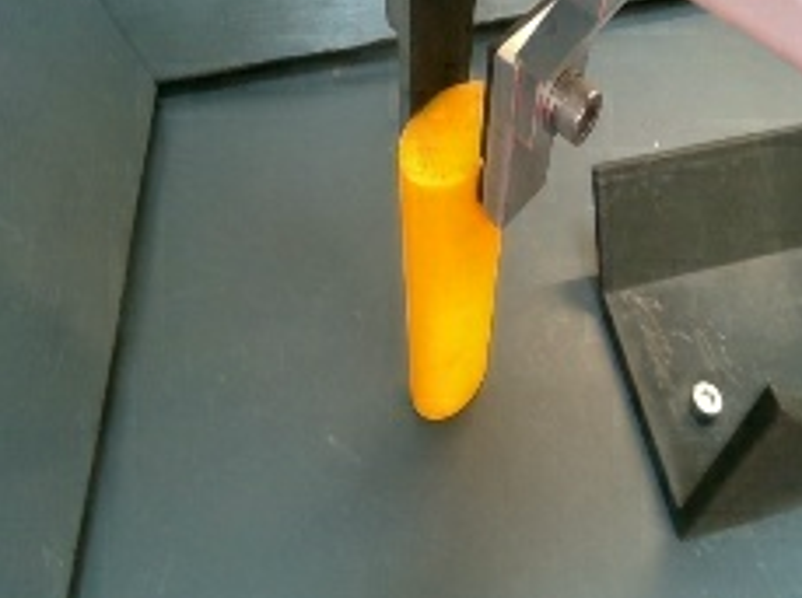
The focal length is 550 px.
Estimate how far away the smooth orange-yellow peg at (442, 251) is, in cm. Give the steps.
Physical span ~ 3.0 cm
Edge pixels: (403, 253), (497, 249)
Apparent span = sqrt((497 - 403)**2 + (253 - 249)**2) = 94 px
Depth = focal length * physical span / apparent span = 550 * 3.0 / 94 = 17.6 cm
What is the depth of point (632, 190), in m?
0.226
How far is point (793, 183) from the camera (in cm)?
23.4
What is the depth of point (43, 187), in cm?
22.8
